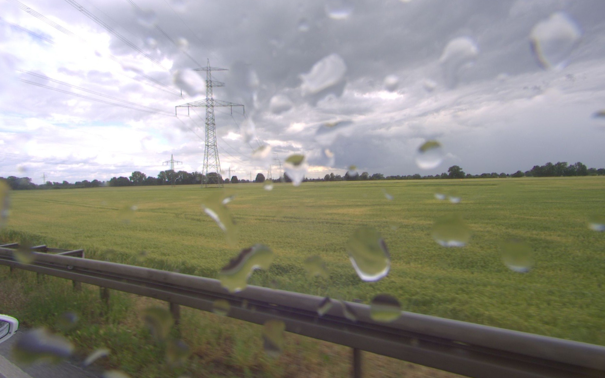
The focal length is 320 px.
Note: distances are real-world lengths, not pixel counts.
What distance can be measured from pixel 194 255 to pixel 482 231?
554 inches

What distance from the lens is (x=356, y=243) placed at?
13138 mm

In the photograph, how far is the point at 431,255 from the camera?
36.2 feet

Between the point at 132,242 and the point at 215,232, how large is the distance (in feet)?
13.6

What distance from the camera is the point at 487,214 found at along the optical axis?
23.4 meters

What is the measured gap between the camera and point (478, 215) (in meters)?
23.0

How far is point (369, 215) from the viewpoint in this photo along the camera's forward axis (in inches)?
953

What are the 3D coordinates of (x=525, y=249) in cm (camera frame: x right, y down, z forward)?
(815, 212, 1165)

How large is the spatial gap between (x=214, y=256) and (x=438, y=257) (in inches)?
296

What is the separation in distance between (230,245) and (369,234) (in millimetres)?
6578

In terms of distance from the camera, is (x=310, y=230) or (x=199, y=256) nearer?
(x=199, y=256)

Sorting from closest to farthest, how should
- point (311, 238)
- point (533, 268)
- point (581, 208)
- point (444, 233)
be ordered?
1. point (533, 268)
2. point (311, 238)
3. point (444, 233)
4. point (581, 208)

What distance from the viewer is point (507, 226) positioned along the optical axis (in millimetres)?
17421

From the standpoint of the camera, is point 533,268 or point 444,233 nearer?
point 533,268

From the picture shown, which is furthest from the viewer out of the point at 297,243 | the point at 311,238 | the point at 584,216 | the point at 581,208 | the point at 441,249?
the point at 581,208

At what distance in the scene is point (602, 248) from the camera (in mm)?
11777

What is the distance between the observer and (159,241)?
545 inches

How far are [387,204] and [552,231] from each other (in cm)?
1911

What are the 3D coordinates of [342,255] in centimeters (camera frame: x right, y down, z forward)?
(141, 228, 1130)

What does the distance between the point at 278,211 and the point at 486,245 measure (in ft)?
61.1

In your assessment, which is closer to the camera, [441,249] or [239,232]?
[441,249]

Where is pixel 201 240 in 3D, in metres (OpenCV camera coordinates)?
(-4.66, 2.27, 14.61)

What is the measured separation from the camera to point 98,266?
1098 cm
